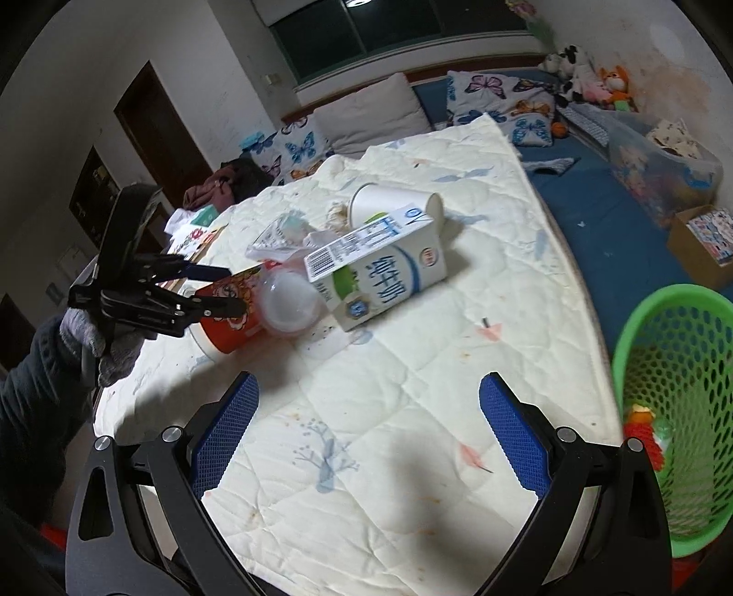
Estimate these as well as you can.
What depth does the camera see the carton near <370, 270> at? Its depth is about 218 mm.
Grasp planning: width of the carton near <370, 270>? My estimate is 72 mm.
how long is the carton near <370, 270> actually, not in the image Somewhere around 104 mm.
i need the depth for the white quilt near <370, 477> I'd say 156 mm.
